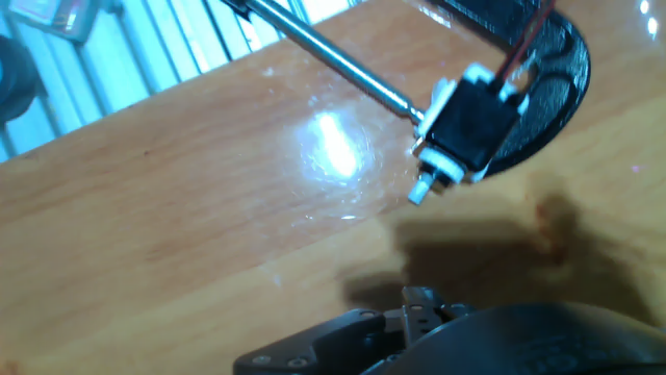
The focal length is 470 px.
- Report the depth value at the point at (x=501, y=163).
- 38.6 centimeters
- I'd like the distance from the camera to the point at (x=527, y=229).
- 40.3 centimeters
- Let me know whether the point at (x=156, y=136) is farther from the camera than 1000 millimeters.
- no
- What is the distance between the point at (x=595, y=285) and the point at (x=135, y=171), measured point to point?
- 40.8 centimeters
